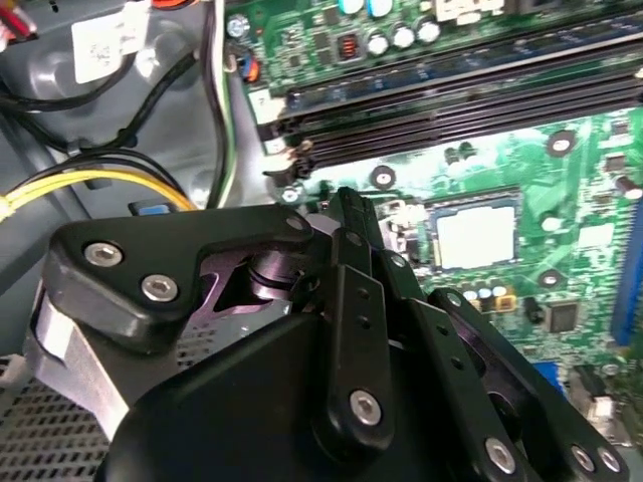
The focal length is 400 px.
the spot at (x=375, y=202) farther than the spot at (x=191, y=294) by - 0.11 m
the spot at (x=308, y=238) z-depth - 0.11 m
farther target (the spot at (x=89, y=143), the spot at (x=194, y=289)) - the spot at (x=89, y=143)
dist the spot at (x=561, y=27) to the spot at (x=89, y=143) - 0.21 m
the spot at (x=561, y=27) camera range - 0.14 m
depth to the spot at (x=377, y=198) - 0.19 m
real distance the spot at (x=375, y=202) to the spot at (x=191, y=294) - 0.13 m
